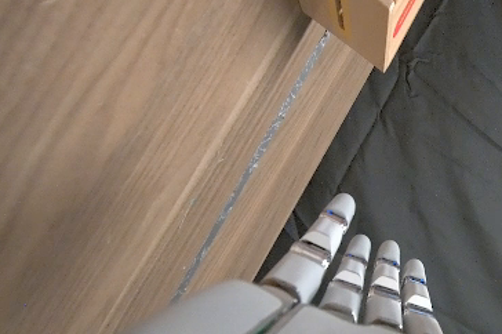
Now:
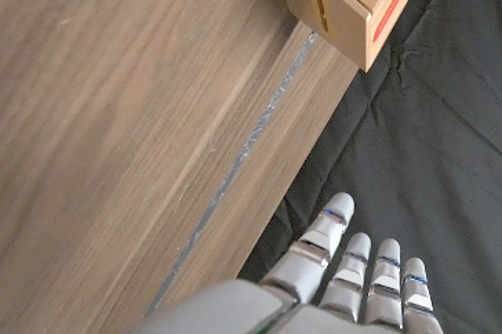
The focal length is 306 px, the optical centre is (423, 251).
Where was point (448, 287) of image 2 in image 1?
[462, 297]
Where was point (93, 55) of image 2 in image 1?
[85, 45]
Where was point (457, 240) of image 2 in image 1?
[471, 250]
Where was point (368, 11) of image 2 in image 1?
out of view
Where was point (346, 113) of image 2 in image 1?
[355, 123]
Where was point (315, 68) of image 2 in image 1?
[325, 74]
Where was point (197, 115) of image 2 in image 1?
[205, 120]
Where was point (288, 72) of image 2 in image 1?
[300, 77]
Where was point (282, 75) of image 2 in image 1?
[293, 80]
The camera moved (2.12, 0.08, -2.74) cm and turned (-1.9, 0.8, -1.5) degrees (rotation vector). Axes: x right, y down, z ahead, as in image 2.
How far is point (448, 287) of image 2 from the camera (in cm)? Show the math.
Same point in image 1: (462, 297)
Lens distortion: small
Corrected for the turn = (462, 297) rotated by (1.9, -0.8, 1.5) degrees = (456, 288)
Disparity in x = 456 - 448 = 8 px, too small to triangulate
Depth ~ 75.5 cm
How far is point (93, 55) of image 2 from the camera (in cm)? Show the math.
Same point in image 1: (85, 45)
Lens distortion: small, but non-square pixels can throw off triangulation
Depth ~ 15.7 cm
